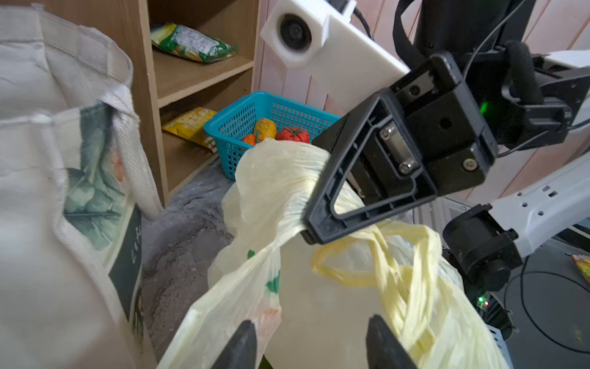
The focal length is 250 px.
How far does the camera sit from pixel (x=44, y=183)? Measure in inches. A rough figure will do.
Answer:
Approximately 6 in.
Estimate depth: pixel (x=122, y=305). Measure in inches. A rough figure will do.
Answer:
It's 8 in away.
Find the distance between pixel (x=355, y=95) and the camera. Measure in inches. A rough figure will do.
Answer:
Somewhere near 7 in.
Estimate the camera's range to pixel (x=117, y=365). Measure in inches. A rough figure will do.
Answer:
Somewhere near 9 in.
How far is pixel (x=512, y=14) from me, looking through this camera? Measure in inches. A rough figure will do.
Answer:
Its depth is about 6 in.
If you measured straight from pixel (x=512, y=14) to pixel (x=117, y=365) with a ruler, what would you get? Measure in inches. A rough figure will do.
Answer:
~15 in
